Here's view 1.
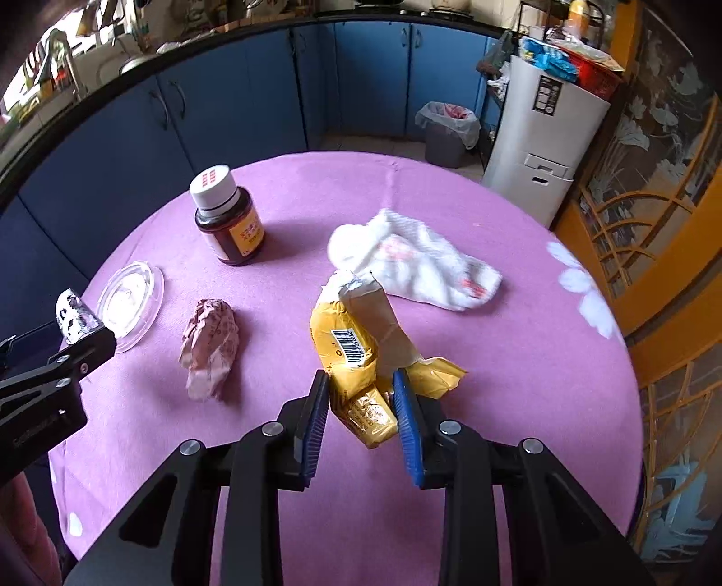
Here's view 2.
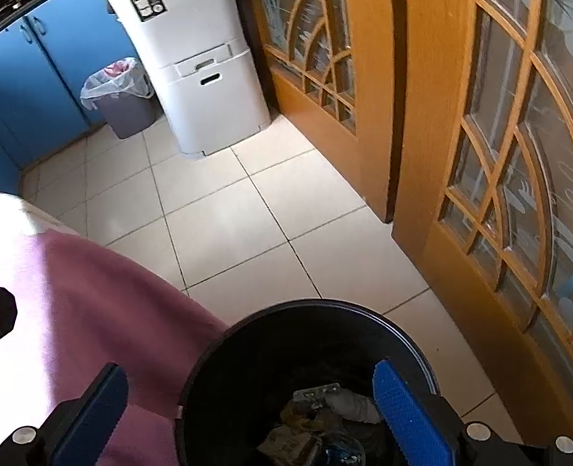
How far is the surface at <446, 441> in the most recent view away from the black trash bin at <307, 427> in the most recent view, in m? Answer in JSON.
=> {"answer_m": 0.386}
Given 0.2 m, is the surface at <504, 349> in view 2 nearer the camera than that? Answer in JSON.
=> {"answer": false}
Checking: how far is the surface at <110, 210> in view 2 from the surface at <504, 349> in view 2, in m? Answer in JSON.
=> {"answer_m": 1.218}
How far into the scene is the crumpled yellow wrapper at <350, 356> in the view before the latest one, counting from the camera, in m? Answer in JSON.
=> {"answer_m": 0.113}
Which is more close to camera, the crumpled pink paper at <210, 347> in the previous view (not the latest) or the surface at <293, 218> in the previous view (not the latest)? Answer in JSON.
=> {"answer": "crumpled pink paper at <210, 347> in the previous view (not the latest)"}
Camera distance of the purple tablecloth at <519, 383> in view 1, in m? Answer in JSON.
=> {"answer_m": 0.141}
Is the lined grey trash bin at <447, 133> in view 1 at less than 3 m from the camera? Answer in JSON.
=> {"answer": true}
